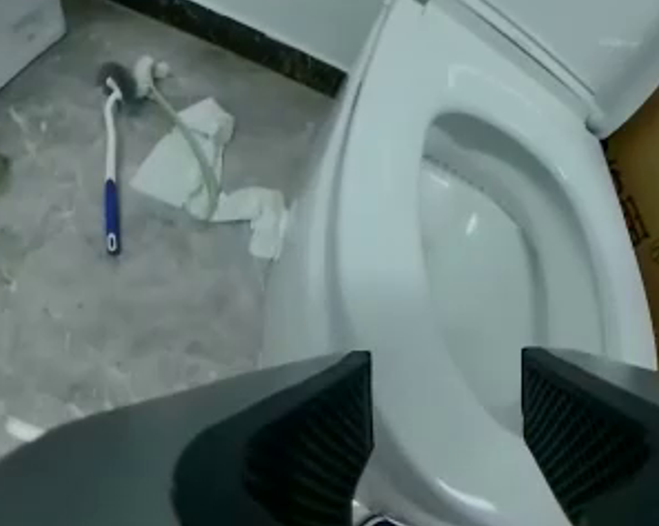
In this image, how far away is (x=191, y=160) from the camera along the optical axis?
63.6cm

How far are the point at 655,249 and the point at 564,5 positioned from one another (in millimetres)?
360

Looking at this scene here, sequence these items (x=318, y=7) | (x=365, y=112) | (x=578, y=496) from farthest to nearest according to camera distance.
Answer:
(x=318, y=7) → (x=365, y=112) → (x=578, y=496)

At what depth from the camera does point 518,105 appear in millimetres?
310

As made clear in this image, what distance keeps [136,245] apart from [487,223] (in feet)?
1.78

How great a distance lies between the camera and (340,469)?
8.9 cm

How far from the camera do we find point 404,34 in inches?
10.52

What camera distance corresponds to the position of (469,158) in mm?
387

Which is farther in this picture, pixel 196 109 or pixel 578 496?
pixel 196 109

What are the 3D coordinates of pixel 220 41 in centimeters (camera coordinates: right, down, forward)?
(-30.7, -53.0, 75.6)

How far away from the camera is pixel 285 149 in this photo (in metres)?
0.73

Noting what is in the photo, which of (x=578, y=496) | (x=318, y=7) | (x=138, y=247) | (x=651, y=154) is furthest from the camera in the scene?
(x=318, y=7)

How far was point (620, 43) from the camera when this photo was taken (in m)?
0.28

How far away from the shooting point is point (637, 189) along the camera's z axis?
0.33 meters

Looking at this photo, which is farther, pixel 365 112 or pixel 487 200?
pixel 487 200

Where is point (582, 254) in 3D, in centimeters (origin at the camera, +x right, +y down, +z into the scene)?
(26.5, 0.1, 29.2)

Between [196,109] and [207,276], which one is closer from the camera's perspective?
[207,276]

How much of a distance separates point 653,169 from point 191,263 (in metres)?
0.73

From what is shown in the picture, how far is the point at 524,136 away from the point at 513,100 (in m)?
0.05

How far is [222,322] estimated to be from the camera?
1.839 ft

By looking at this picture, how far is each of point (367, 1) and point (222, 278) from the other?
625 mm

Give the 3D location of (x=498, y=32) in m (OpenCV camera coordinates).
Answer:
(0.191, -0.282, 0.309)

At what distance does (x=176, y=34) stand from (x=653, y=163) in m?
1.05
